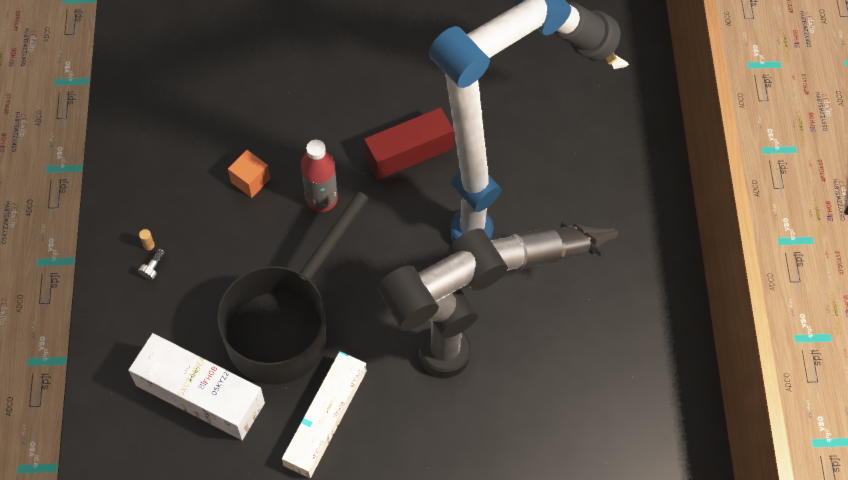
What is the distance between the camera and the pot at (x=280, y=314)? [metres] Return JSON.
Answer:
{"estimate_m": 2.27}
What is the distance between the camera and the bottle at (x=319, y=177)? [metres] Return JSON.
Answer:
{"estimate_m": 2.25}
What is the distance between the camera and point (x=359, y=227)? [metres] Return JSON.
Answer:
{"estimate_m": 2.34}
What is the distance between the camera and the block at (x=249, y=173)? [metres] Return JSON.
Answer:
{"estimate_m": 2.33}
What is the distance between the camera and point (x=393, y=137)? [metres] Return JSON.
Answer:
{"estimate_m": 2.35}
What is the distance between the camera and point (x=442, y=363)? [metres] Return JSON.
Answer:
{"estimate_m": 2.20}
